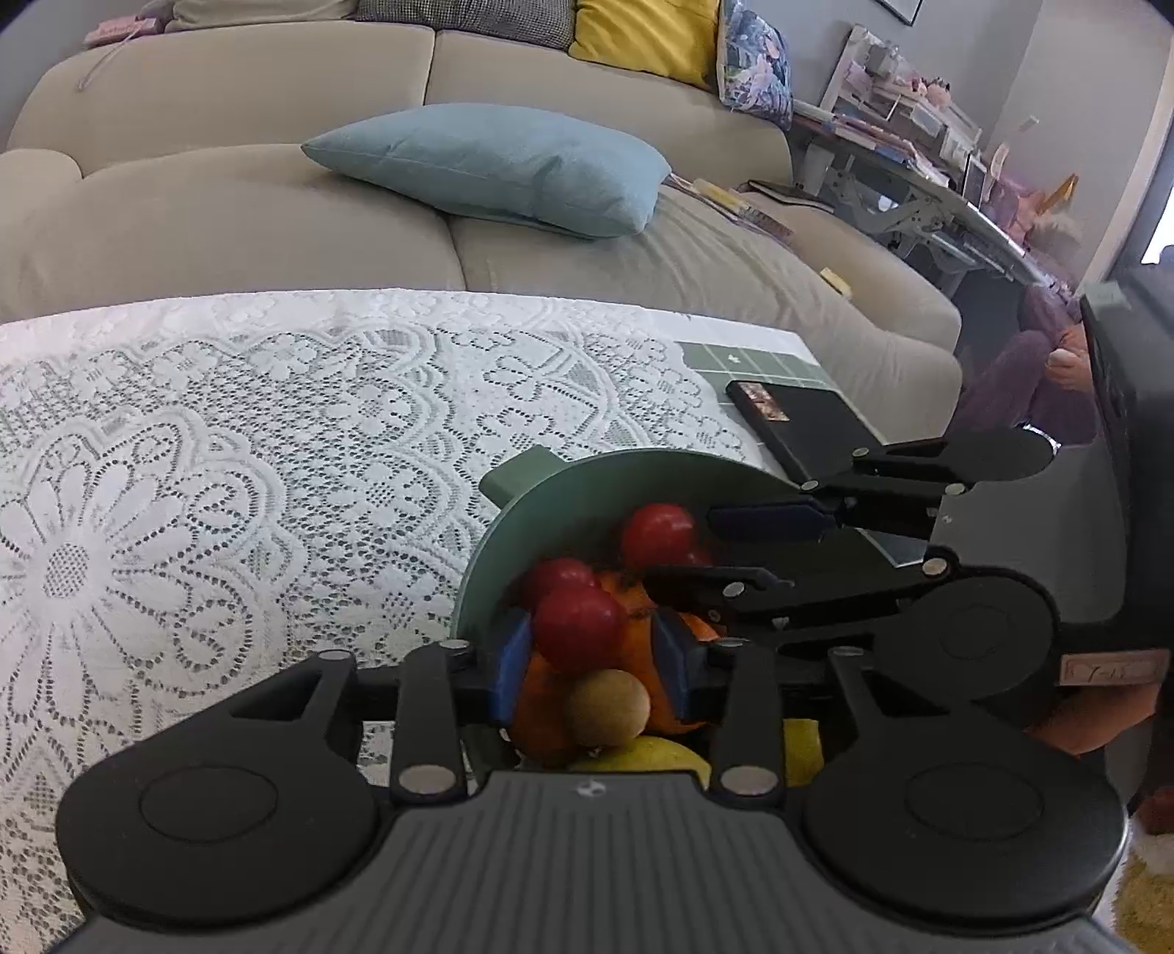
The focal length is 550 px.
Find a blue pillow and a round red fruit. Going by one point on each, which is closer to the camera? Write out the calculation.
Blue pillow: pixel (503, 164), depth ≈ 54.6 cm
Round red fruit: pixel (577, 624), depth ≈ 16.3 cm
Depths: 16.3 < 54.6
Closer to the camera: round red fruit
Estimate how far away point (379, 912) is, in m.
0.04
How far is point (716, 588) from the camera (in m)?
0.17
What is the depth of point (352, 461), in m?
0.28
